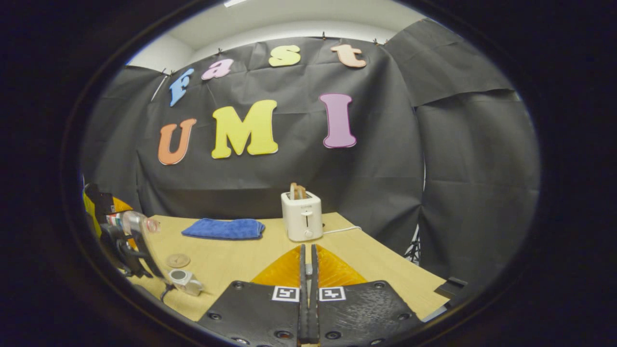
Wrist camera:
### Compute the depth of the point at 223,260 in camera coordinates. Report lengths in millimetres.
387 millimetres

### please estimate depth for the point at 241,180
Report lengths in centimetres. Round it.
72 centimetres

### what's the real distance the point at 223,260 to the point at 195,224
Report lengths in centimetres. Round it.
37 centimetres

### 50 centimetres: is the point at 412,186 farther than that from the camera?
yep

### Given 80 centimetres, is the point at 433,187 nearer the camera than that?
yep

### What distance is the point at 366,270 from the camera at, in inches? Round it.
13 inches

